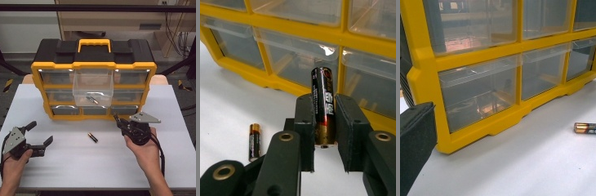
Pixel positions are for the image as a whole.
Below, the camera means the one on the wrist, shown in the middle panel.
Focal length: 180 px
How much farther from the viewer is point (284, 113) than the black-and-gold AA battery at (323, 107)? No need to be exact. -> 0.17 meters behind.
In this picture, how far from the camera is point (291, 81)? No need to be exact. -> Somewhere near 0.27 meters.
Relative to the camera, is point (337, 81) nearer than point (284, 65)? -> yes
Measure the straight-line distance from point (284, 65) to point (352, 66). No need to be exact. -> approx 0.11 meters
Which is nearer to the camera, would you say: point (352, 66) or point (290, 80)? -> Point (352, 66) is the nearer one.
